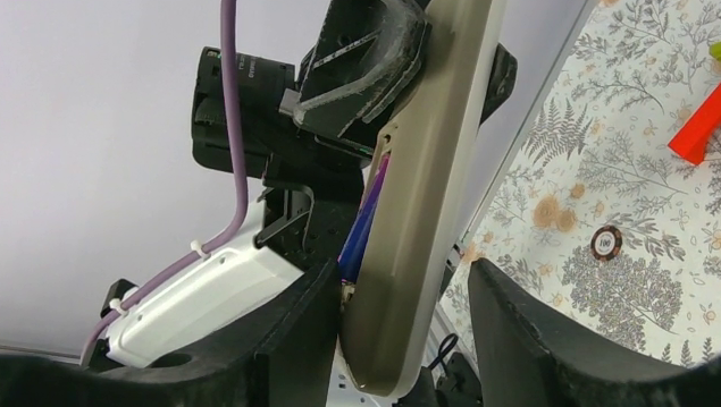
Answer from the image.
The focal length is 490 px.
### How far away does the surface at <367, 138> sit from the point where this was shot (inches)? Number only.
8.3

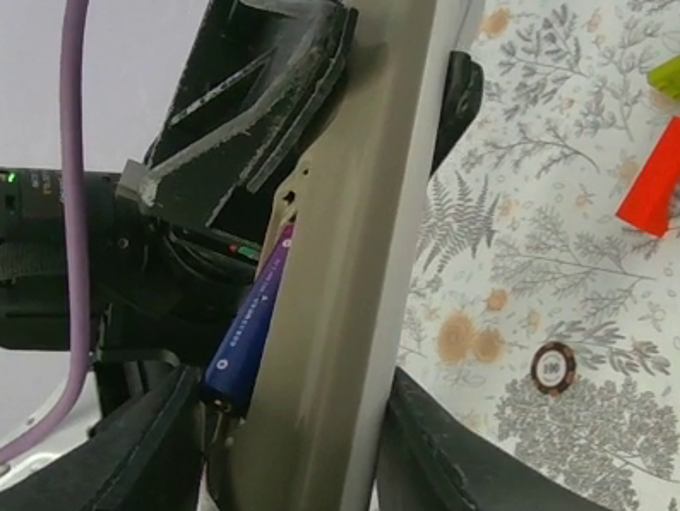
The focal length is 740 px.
### How far away does the surface at <446, 244> sit from the point where this was shot (inches)? Number only.
27.7

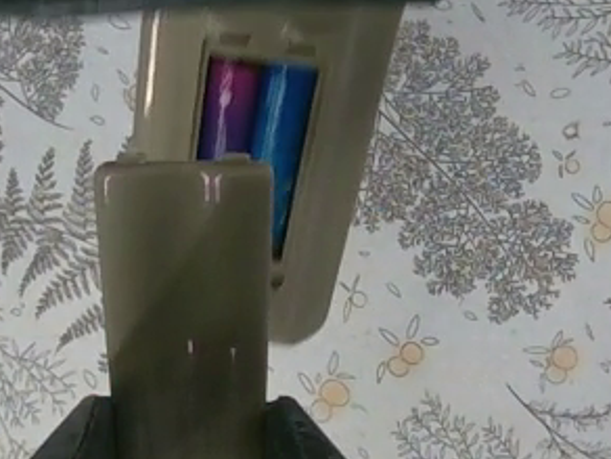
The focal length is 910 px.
### How far away does the surface at <227, 59> sit from the point where this was shot (inches)? Number only.
6.8

